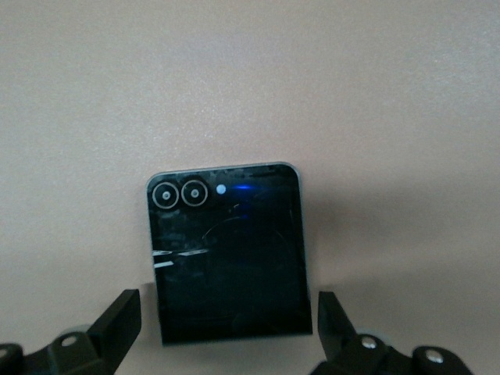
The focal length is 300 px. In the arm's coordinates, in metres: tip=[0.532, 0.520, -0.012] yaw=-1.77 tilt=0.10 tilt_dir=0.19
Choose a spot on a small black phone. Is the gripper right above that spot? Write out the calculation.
Small black phone: at (228, 251)
Where the gripper would land: (232, 298)
Error right in the image: about 0.000 m
Error up in the image: about 0.031 m
Image right, in the arm's axes = (cos(yaw), sin(yaw)) = (cos(-1.77), sin(-1.77)) = (-0.198, -0.980)
Image up, in the arm's axes = (-sin(yaw), cos(yaw)) = (0.980, -0.198)
Move = error right * image right + error up * image up = 0.000 * (-0.198, -0.980) + 0.031 * (0.980, -0.198) = (0.030, -0.006) m
Goal = tip + move = (0.532, 0.520) + (0.030, -0.006) = (0.562, 0.514) m
Distance to move = sqrt(0.030^2 + (-0.006)^2) = 0.031 m
Lined up (within 0.02 m)? 0.031 >= 0.02, so no
